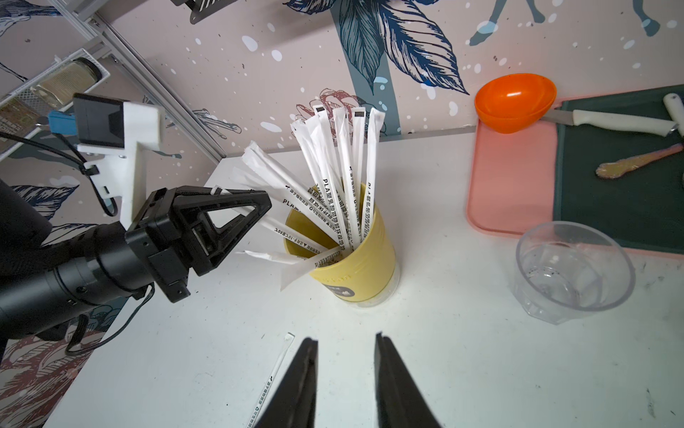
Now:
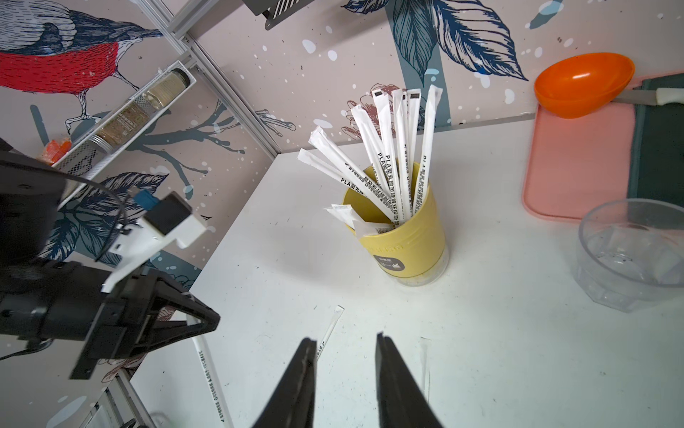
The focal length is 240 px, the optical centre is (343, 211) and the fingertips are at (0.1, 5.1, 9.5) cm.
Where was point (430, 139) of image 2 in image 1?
[373, 162]
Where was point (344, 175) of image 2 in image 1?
[286, 197]
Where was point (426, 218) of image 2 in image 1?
[374, 246]
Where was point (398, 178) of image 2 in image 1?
[345, 201]
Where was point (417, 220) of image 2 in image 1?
[364, 249]
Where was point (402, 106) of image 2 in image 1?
[345, 126]
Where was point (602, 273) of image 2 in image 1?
[534, 294]
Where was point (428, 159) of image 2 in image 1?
[373, 185]
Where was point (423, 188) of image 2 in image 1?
[369, 214]
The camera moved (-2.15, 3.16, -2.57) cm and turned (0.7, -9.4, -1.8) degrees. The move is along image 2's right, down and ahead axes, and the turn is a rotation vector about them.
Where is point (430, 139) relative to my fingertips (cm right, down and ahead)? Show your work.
Match in image 1: (373, 162)
Lens distortion: small
Corrected for the turn = (373, 162) rotated by (-0.7, 9.4, 1.8) degrees = (416, 165)
Shift in y = 165 - 139 = 26 px
Pixels from centre = 165 - 211 = -46 px
Depth = (focal length · move down - pixels from centre · move ahead) / shift = (240 · 3.16 - (-46) · (-2.57)) / 26 = (758.4 - 118.22) / 26 = 640.18 / 26 = 24.6 cm
Right of the camera ≈ 8.9 cm
Down from the camera ≈ -6.9 cm
Offset = (right, down, depth) - fingertips = (8.9, -6.9, 24.6) - (0.1, 5.1, 9.5) = (8.8, -12.0, 15.1) cm
Between the fingers? no
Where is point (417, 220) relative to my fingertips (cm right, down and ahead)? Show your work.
Match in image 1: (364, 249)
Lens distortion: small
Corrected for the turn = (364, 249) rotated by (-0.7, 9.4, 1.8) degrees = (403, 254)
Shift in y = 254 - 220 = 34 px
Pixels from centre = 254 - 211 = 43 px
Depth = (focal length · move down - pixels from centre · move ahead) / shift = (240 · 3.16 - 43 · (-2.57)) / 34 = (758.4 - (-110.51)) / 34 = 868.91 / 34 = 25.6 cm
Right of the camera = (x - centre x) · depth / focal length = (417 - 343) · 25.6 / 240 = 7.9 cm
Down from the camera = (y - centre y) · depth / focal length = (220 - 211) · 25.6 / 240 = 1.0 cm
Offset = (right, down, depth) - fingertips = (7.9, 1.0, 25.6) - (0.1, 5.1, 9.5) = (7.8, -4.1, 16.1) cm
Between the fingers? no
